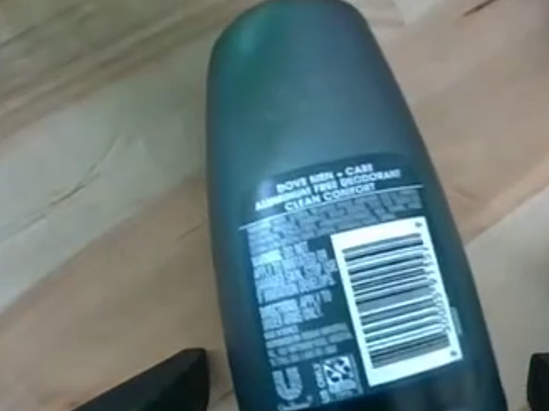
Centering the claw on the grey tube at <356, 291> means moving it 0.005 m left and 0.027 m up.
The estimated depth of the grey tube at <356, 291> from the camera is 0.077 m.
